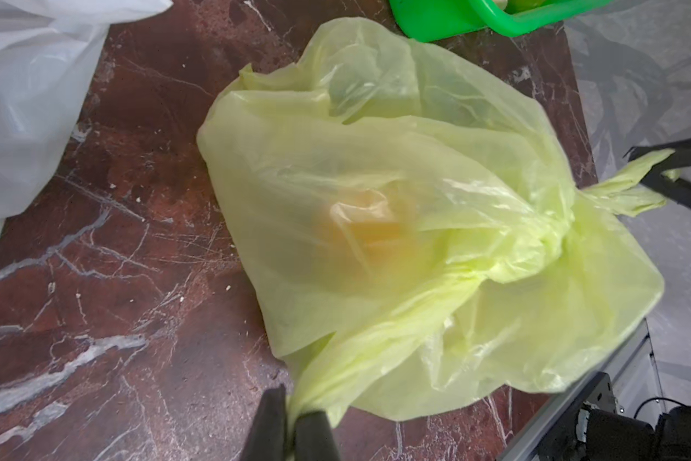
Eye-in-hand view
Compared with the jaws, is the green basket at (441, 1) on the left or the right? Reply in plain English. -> Compared with the jaws, the green basket is off to the right.
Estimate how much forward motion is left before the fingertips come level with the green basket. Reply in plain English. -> Counting only the direction the gripper points, the green basket is ahead of the jaw tips by 0.285 m.
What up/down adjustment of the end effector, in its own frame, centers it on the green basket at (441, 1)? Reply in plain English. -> The up/down move of the end effector in its own frame that lines it up with the green basket at (441, 1) is 0.086 m up.
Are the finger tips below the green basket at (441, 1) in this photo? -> Yes.
